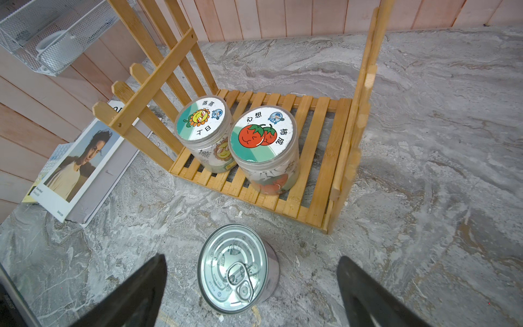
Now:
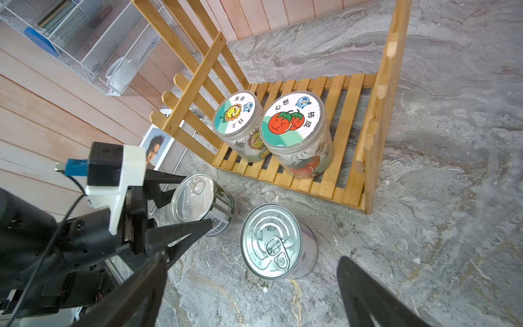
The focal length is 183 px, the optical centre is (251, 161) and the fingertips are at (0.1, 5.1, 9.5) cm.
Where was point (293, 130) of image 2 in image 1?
[265, 145]
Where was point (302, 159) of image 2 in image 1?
[271, 176]
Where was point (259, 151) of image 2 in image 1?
[225, 162]
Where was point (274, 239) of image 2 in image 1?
[237, 265]
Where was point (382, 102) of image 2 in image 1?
[360, 131]
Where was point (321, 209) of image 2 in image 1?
[284, 228]
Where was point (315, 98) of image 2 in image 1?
[288, 115]
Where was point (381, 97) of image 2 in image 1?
[361, 126]
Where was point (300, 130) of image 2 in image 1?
[272, 146]
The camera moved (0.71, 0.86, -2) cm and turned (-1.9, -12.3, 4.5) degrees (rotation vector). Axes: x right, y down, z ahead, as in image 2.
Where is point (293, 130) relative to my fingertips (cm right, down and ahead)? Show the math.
In image 1: (265, 145)
Lens distortion: small
With the camera's turn undone = (265, 145) rotated by (1.9, 12.3, -4.5) degrees = (304, 135)
Parallax in x = 304 - 293 = 11 px
Pixels from centre = 304 - 251 = 53 px
Depth = (focal length * move right - pixels from centre * move ahead) / parallax = (183 * 0.71 - 53 * (-2)) / 11 = (129.93 - (-106)) / 11 = 235.93 / 11 = 21.4 cm
Right of the camera ~ 5.0 cm
Down from the camera ~ -3.4 cm
Offset = (right, down, depth) - fingertips = (5.0, -3.4, 21.4) - (0.1, 5.1, 9.5) = (4.9, -8.5, 11.9) cm
Between the fingers? no
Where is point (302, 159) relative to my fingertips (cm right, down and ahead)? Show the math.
In image 1: (271, 176)
Lens distortion: small
With the camera's turn undone = (271, 176) rotated by (1.9, 12.3, -4.5) degrees = (313, 167)
Parallax in x = 313 - 302 = 11 px
Pixels from centre = 313 - 251 = 62 px
Depth = (focal length * move right - pixels from centre * move ahead) / parallax = (183 * 0.71 - 62 * (-2)) / 11 = (129.93 - (-124)) / 11 = 253.93 / 11 = 23.1 cm
Right of the camera = (x - centre x) * depth / focal length = (302 - 251) * 23.1 / 183 = 6.4 cm
Down from the camera = (y - centre y) * depth / focal length = (159 - 161) * 23.1 / 183 = -0.3 cm
Offset = (right, down, depth) - fingertips = (6.4, -0.3, 23.1) - (0.1, 5.1, 9.5) = (6.3, -5.4, 13.6) cm
Between the fingers? no
